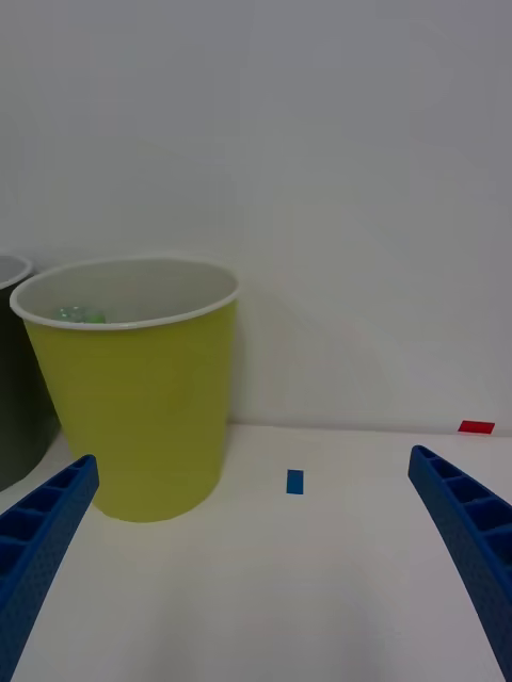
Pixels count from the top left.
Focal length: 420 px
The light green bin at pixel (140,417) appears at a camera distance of 14.0 inches.
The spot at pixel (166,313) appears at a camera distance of 19.6 inches.
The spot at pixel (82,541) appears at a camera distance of 15.8 inches.
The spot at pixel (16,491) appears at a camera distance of 18.1 inches.
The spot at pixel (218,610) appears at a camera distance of 13.6 inches.
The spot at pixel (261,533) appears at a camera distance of 16.4 inches.
